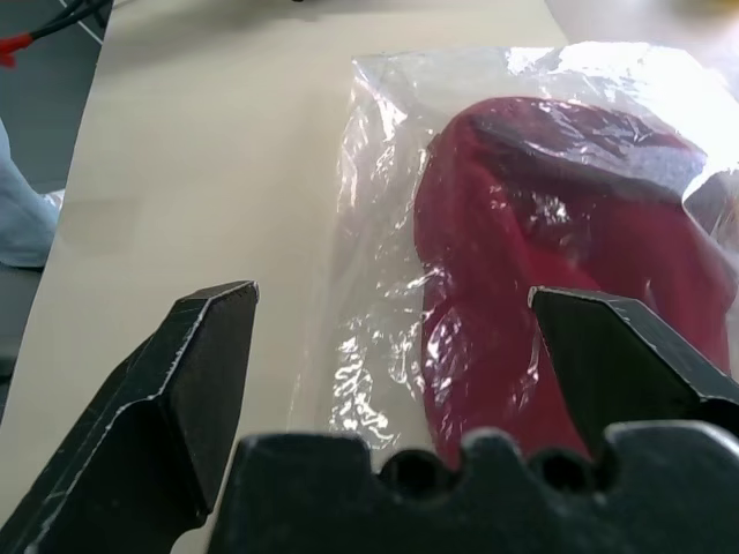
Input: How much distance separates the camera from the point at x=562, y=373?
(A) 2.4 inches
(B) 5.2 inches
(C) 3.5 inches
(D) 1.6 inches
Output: (C)
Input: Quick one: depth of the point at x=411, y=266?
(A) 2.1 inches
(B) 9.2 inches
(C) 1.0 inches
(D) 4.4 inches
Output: (B)
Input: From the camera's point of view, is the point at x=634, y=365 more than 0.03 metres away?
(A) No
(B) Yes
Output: (B)
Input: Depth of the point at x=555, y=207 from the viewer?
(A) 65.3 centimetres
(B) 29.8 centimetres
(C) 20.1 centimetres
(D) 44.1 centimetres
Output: (C)
